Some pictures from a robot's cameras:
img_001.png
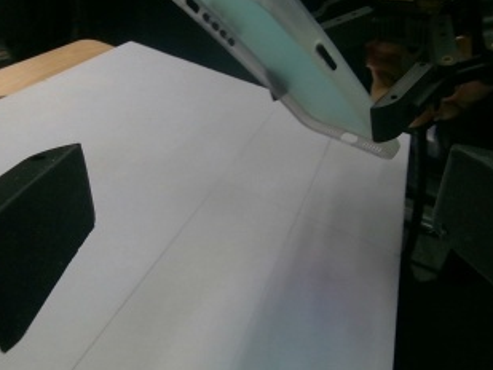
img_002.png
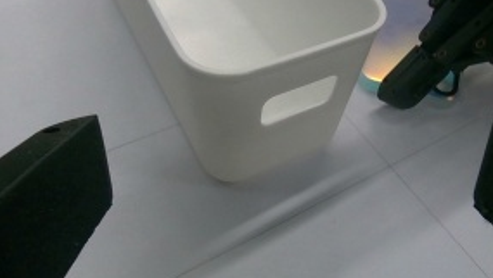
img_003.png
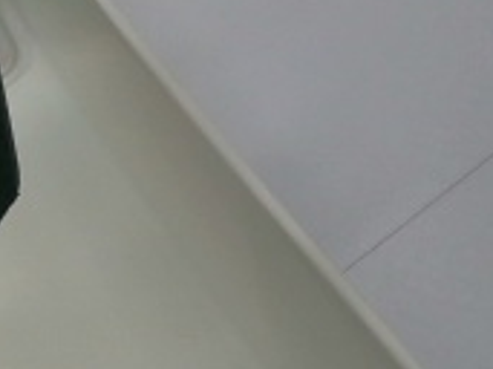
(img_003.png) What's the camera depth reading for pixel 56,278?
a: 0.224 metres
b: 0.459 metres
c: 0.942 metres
a
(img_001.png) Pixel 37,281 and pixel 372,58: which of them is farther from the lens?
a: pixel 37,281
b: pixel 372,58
b
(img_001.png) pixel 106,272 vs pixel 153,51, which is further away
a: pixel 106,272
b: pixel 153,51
b
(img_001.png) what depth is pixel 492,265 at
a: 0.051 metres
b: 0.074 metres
b
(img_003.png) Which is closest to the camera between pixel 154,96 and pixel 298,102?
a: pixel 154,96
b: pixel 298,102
a
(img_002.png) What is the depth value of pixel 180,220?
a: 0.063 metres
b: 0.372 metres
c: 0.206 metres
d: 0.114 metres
c
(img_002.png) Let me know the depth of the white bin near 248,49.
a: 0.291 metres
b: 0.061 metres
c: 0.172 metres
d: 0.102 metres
a
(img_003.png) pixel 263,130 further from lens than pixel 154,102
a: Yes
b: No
a
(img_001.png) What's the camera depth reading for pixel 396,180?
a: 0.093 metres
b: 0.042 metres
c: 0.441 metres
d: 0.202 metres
c
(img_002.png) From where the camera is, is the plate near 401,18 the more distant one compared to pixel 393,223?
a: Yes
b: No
a
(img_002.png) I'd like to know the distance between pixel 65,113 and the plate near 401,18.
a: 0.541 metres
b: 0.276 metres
b
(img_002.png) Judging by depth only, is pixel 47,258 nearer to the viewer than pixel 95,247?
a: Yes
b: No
a
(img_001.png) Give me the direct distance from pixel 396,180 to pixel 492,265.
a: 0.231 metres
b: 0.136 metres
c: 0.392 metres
c
